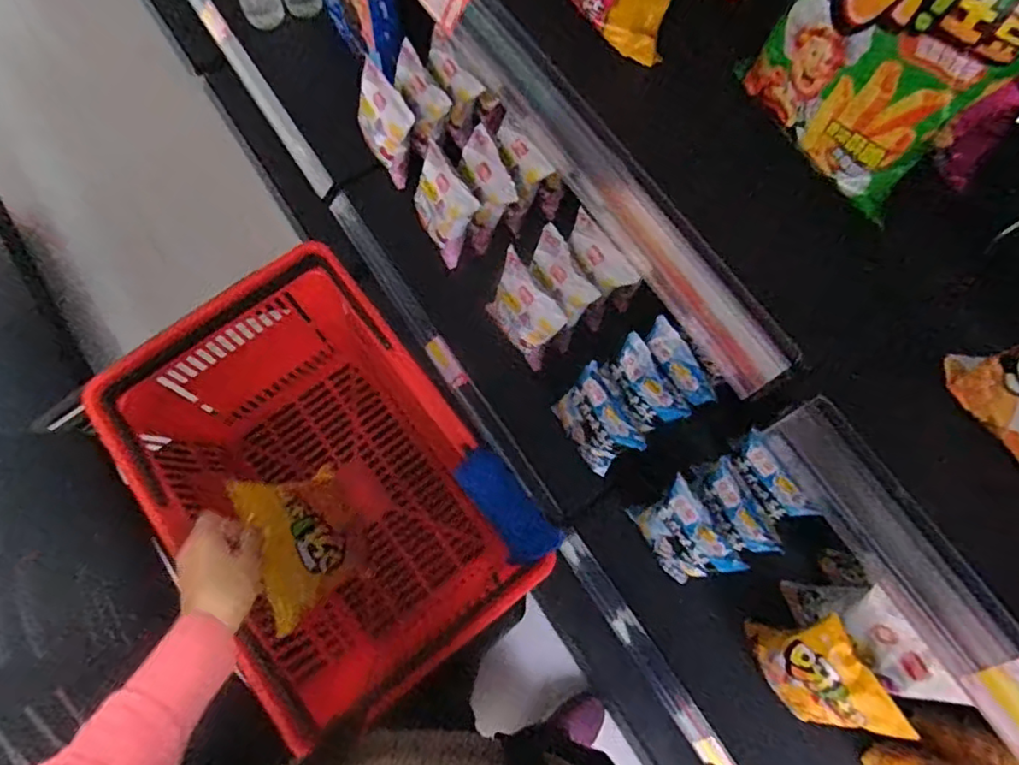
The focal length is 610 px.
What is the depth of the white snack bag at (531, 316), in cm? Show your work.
Endpoints: (509, 246), (536, 370)
Actual size: about 19.6 cm
Size in the image = sqrt((536 - 509)^2 + (370 - 246)^2) = 127 px
Depth = focal length * actual size / size in the image = 610 * 19.6 / 127 = 94.1 cm
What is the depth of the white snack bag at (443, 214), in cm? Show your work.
Endpoints: (429, 143), (451, 269)
Actual size: about 20.7 cm
Size in the image = sqrt((451 - 429)^2 + (269 - 143)^2) = 128 px
Depth = focal length * actual size / size in the image = 610 * 20.7 / 128 = 98.6 cm
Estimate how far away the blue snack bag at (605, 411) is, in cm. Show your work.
Endpoints: (588, 364), (642, 450)
Actual size: about 14.8 cm
Size in the image = sqrt((642 - 588)^2 + (450 - 364)^2) = 102 px
Depth = focal length * actual size / size in the image = 610 * 14.8 / 102 = 88.5 cm
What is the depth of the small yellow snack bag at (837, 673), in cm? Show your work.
Endpoints: (745, 623), (919, 740)
Actual size: about 27.2 cm
Size in the image = sqrt((919 - 745)^2 + (740 - 623)^2) = 210 px
Depth = focal length * actual size / size in the image = 610 * 27.2 / 210 = 79.0 cm
